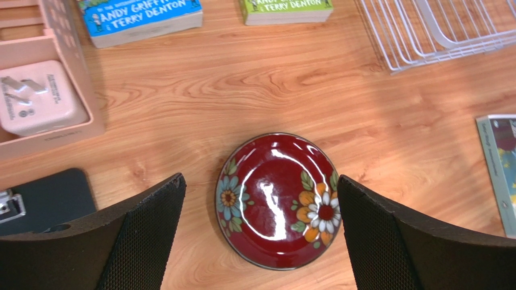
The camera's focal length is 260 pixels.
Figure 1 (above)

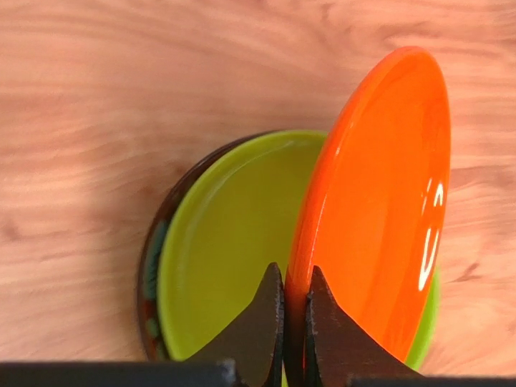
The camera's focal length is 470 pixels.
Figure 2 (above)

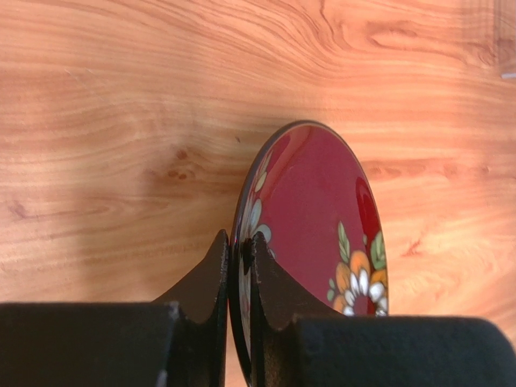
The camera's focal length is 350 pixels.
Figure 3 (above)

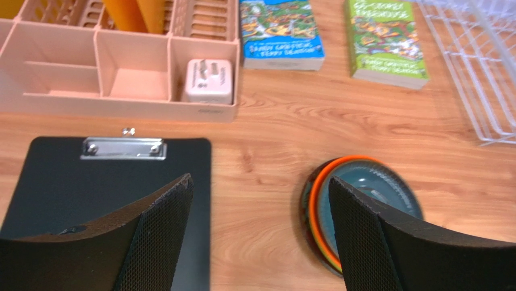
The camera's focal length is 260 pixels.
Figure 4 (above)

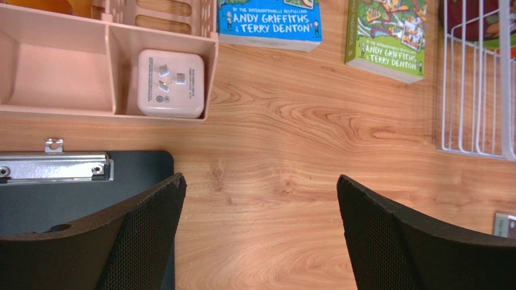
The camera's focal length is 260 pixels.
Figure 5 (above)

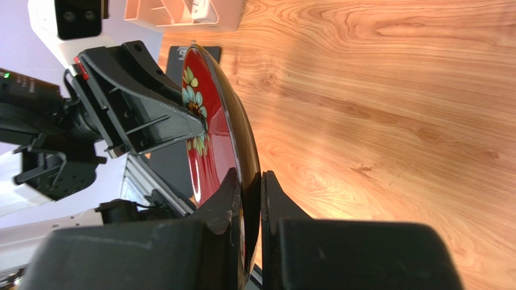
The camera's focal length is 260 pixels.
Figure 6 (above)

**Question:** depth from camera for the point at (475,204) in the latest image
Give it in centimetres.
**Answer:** 22.5

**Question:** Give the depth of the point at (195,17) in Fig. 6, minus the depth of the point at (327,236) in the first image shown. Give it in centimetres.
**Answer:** 13.5

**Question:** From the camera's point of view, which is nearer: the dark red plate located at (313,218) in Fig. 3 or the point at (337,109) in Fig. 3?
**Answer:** dark red plate located at (313,218) in Fig. 3

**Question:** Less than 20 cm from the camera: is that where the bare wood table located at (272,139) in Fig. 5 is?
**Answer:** no

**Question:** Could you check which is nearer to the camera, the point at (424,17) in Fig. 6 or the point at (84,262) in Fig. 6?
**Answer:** point at (84,262) in Fig. 6

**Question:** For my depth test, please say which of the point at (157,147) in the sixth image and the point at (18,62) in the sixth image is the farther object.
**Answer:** point at (18,62) in the sixth image

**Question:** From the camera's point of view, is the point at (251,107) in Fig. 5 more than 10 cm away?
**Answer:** yes

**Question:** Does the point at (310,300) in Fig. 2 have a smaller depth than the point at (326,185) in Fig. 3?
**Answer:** yes

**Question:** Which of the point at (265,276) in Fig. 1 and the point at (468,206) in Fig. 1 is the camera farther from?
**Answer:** point at (468,206) in Fig. 1

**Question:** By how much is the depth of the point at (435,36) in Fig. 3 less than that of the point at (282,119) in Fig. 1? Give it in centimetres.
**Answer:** 7.6

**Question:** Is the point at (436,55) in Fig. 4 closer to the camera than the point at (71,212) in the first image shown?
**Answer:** no

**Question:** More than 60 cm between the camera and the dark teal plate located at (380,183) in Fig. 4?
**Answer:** no

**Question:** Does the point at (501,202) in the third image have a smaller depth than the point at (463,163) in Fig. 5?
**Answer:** yes

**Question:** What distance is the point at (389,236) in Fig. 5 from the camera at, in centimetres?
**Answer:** 8.6

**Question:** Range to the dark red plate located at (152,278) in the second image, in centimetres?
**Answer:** 20.4

